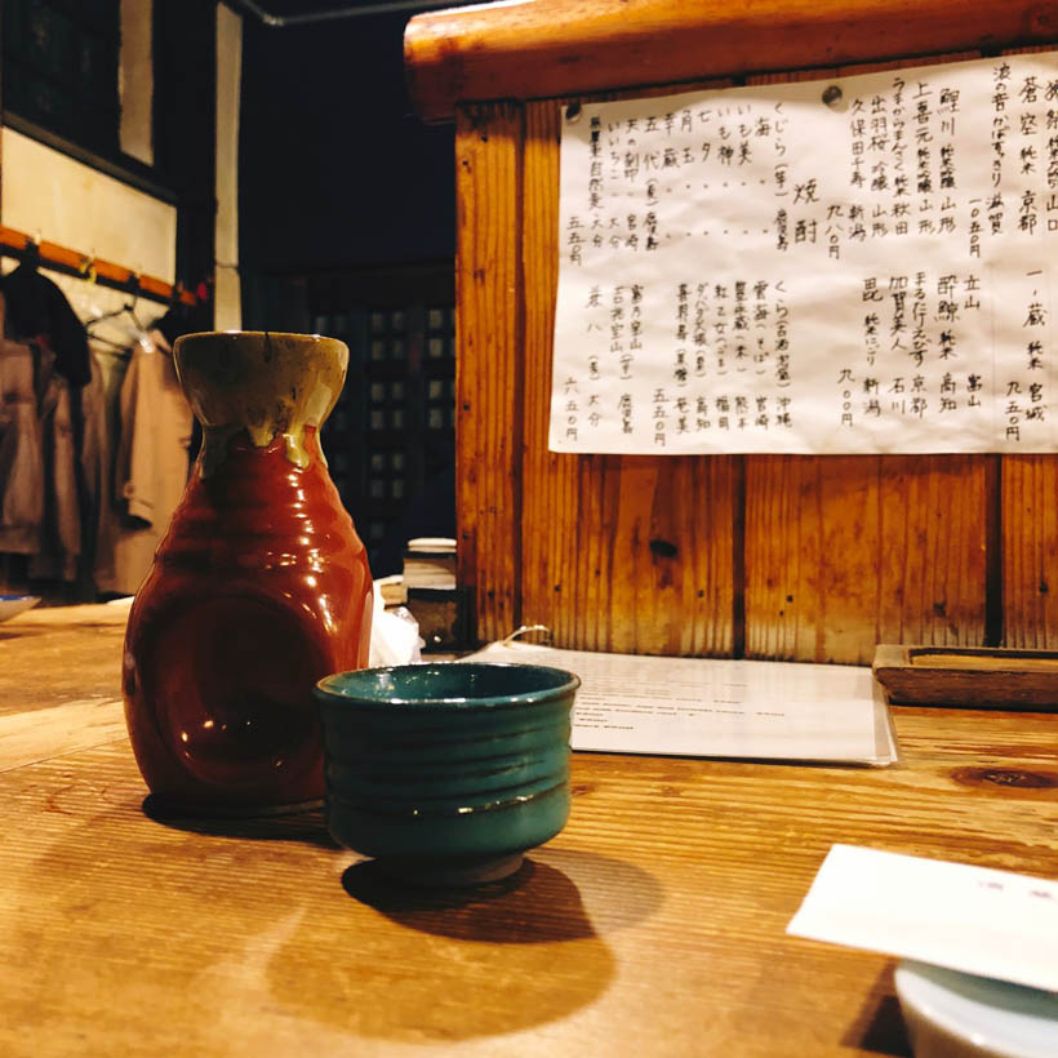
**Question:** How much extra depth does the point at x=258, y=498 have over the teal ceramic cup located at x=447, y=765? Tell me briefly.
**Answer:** The point at x=258, y=498 sits 2.7 inches further back.

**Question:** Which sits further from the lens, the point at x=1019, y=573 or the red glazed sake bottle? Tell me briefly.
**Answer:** Probably the point at x=1019, y=573.

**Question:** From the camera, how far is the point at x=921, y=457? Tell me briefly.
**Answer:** Depth: 26.4 inches.

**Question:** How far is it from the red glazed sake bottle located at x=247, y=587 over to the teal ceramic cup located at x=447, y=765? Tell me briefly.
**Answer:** About 3.8 inches, straight-line.

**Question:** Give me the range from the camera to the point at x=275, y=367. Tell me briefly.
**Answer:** Depth: 18.4 inches.

